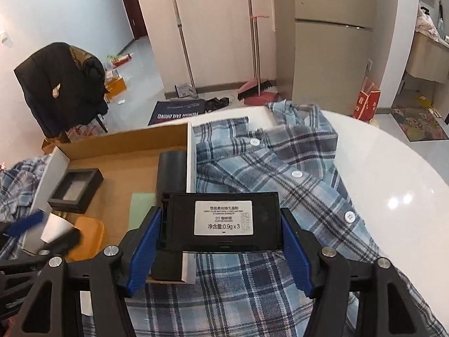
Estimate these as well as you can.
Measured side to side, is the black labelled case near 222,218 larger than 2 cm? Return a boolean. true
